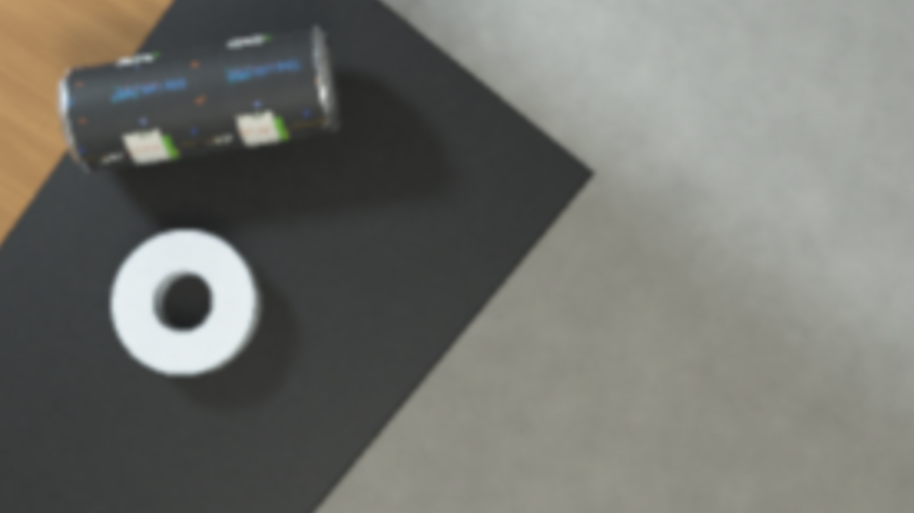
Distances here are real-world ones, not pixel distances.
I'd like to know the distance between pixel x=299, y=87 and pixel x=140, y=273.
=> 5 inches.
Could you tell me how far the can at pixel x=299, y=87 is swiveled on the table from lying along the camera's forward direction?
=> 84°.
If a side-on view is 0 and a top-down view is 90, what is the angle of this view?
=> 85°.
